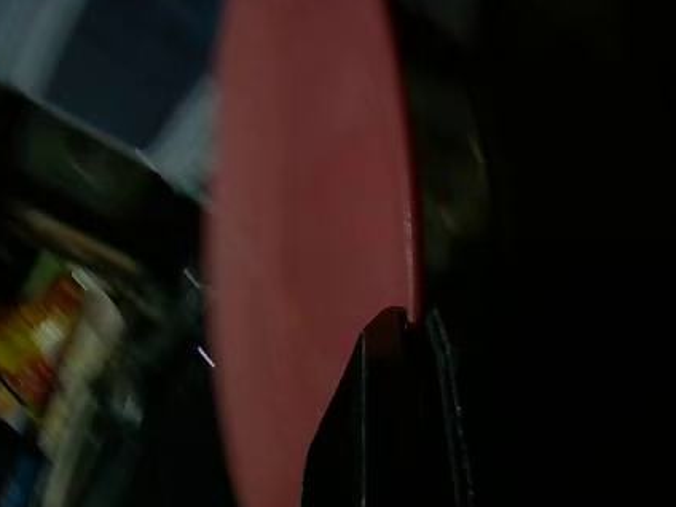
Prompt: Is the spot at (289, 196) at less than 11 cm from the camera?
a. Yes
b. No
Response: b

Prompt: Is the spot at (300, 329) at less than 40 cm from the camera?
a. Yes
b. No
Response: a

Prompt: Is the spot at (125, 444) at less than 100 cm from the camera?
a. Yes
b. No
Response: a

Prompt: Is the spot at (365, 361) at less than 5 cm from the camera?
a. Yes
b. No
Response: b

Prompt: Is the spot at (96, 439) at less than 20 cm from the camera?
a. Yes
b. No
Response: b

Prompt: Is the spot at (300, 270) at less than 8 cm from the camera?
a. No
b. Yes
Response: a

